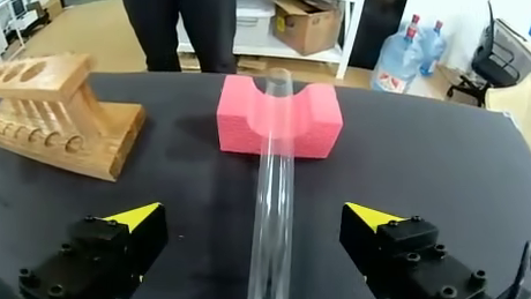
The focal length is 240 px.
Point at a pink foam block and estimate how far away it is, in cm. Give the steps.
Location: (314, 129)
Opposite edges: (217, 112), (341, 122)
Span in pixels = sqrt((341 - 217)^2 + (122 - 112)^2) = 124 px
Physical span ≈ 8.0 cm
Depth = focal length * physical span / span in pixels = 240 * 8.0 / 124 = 15.5 cm
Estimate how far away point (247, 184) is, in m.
0.159
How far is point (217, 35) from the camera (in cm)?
70.8
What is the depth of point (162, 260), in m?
0.117
